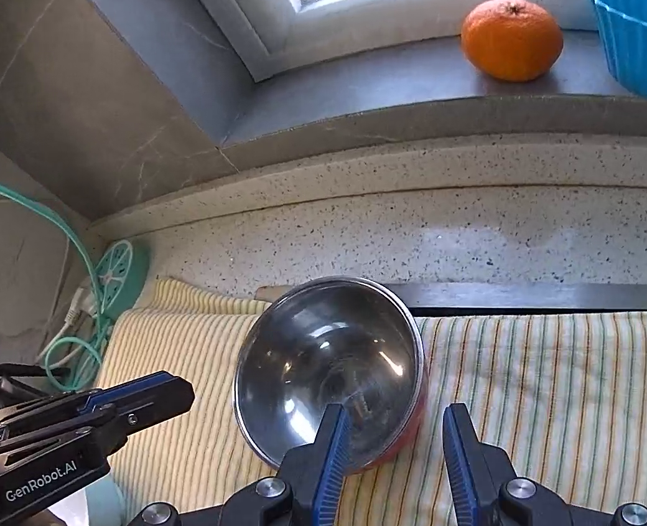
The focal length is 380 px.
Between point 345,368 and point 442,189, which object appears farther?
point 442,189

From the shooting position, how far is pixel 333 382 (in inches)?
8.32

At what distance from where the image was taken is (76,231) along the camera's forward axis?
1.767ft

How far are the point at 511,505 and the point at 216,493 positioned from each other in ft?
0.805

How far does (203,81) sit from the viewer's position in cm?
34.1

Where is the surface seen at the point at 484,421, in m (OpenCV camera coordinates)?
(0.088, 0.087, 0.187)

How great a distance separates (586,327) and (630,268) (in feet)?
0.267

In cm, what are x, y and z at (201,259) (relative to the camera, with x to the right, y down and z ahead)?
(-14.1, -0.6, 42.8)

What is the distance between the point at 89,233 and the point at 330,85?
0.464 meters

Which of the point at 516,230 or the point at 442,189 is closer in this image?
the point at 516,230

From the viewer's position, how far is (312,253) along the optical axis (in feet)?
1.155

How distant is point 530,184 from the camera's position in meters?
0.285

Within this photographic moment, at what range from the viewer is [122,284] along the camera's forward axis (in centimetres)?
44.2

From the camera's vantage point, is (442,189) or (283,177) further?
(283,177)

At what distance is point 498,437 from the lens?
7.02 inches

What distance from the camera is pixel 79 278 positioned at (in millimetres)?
533

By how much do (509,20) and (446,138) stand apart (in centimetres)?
11.1

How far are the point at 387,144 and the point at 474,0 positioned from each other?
0.162 metres

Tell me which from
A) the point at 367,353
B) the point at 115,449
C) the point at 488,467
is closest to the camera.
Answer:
the point at 488,467

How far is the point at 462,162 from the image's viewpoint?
28.8cm

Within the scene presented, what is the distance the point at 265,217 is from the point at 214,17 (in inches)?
9.10

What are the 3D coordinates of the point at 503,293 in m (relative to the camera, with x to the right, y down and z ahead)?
(0.125, 0.020, 0.249)

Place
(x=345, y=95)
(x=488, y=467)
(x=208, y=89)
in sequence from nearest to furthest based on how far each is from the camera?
1. (x=488, y=467)
2. (x=345, y=95)
3. (x=208, y=89)
